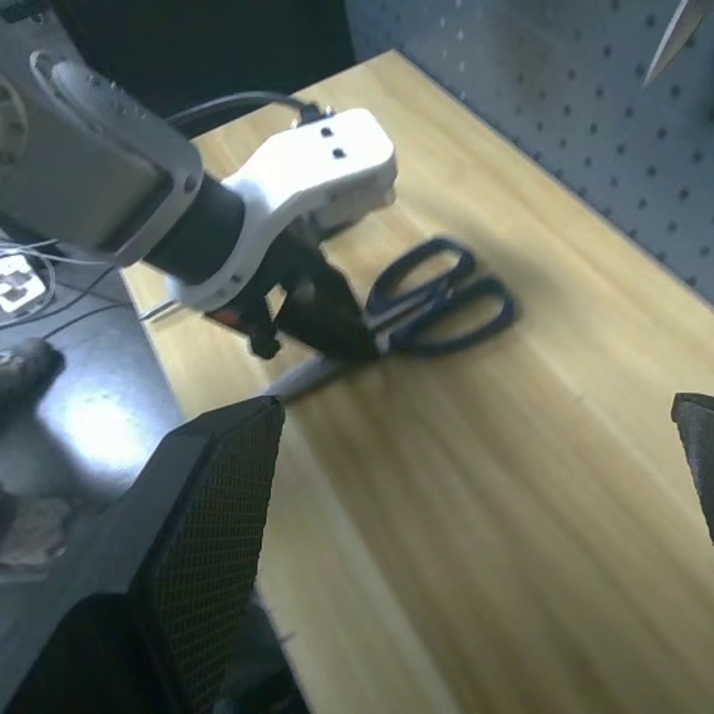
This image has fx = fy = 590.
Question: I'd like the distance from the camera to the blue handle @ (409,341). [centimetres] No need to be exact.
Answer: Its depth is about 34 cm.

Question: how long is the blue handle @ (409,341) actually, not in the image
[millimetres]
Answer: It comes to about 80 mm.

